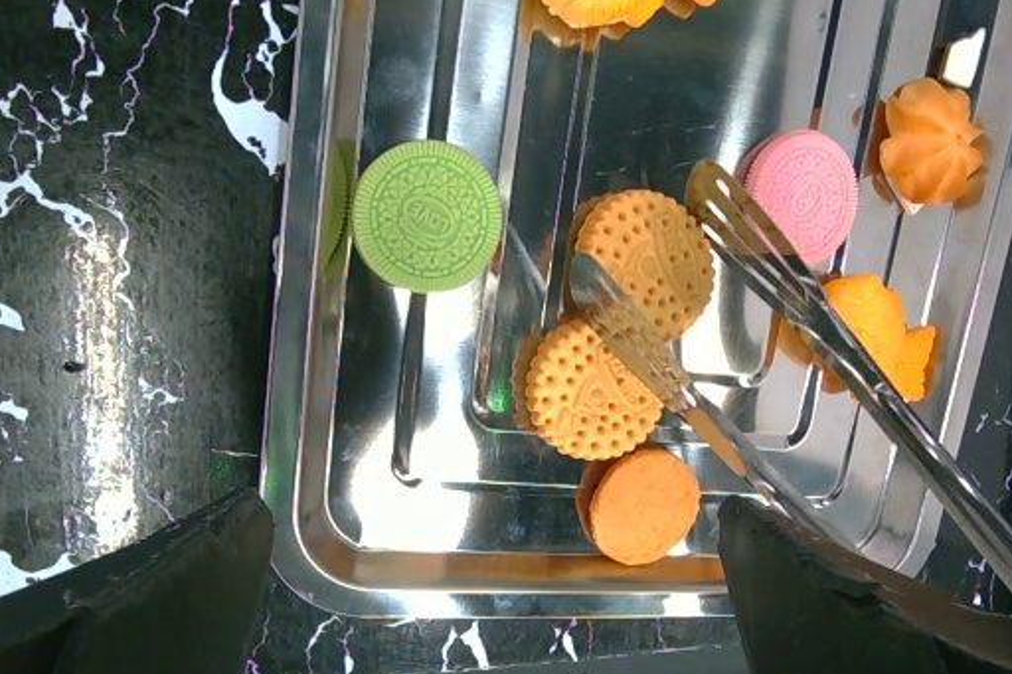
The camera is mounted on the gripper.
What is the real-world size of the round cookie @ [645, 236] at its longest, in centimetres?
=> ~4.7 cm.
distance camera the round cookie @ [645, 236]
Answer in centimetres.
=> ~23.8 cm.
